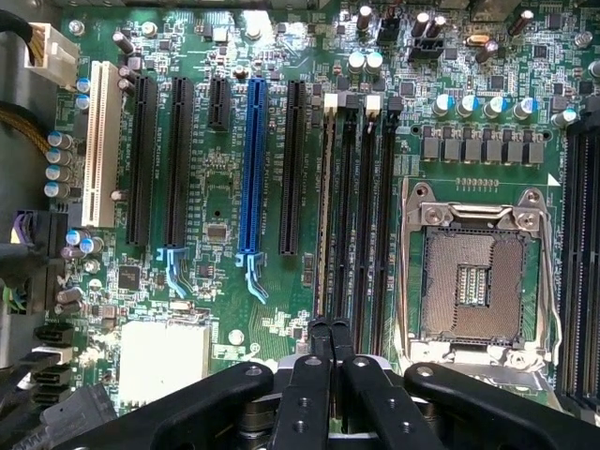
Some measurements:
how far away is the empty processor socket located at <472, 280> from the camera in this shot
18.9 cm
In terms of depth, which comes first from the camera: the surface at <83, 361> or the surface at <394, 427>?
The surface at <394, 427>
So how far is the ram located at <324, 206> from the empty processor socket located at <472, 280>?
8.5 cm
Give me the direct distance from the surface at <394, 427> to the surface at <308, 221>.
12.9 cm
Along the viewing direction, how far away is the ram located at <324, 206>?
19.3 cm
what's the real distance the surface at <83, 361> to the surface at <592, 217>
27.9 cm
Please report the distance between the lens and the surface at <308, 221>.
19.6 cm
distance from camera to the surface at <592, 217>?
18.3 cm
